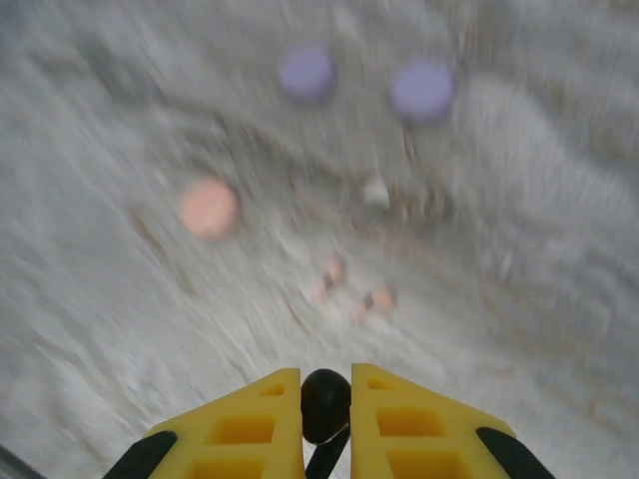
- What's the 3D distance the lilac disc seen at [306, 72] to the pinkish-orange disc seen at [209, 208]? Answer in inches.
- 5.6 in
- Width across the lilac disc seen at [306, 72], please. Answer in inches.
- 1.8 in
